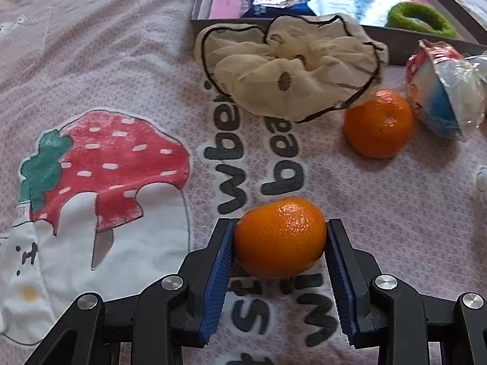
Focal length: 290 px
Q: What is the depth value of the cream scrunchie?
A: 13.9 cm
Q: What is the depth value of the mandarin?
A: 10.1 cm
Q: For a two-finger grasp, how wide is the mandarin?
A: 3.7 cm
